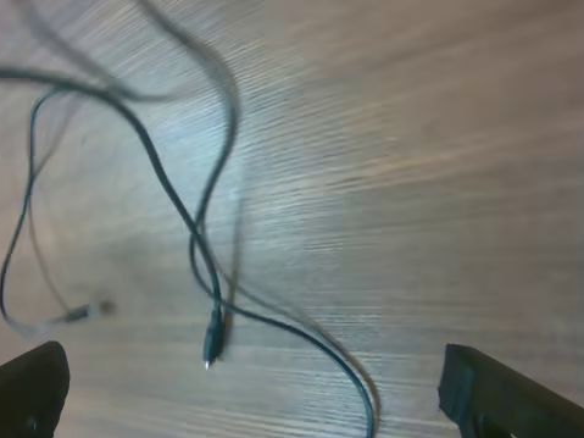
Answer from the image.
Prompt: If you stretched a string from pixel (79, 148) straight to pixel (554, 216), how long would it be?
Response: roughly 11.3 inches

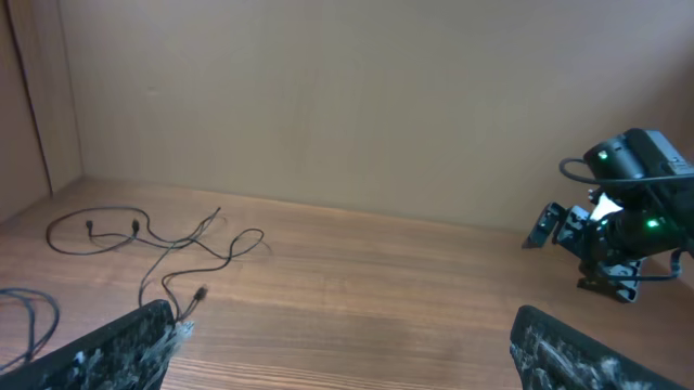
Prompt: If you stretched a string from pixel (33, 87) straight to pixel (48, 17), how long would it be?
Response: roughly 5.7 inches

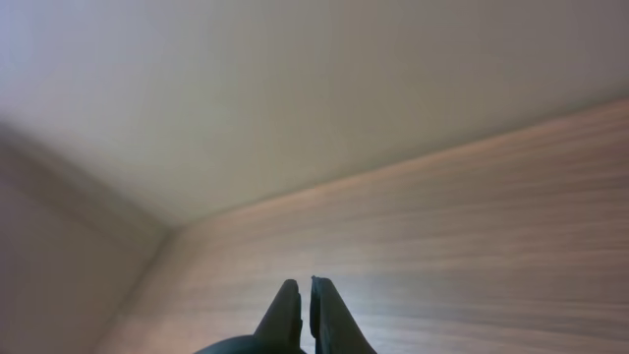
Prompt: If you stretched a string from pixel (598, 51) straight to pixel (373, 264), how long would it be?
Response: roughly 12.5 inches

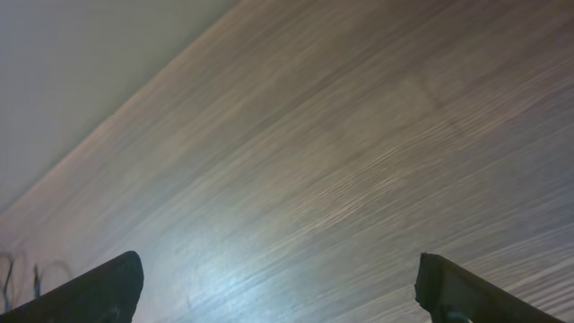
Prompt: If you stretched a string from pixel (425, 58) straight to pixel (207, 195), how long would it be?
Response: roughly 12.6 inches

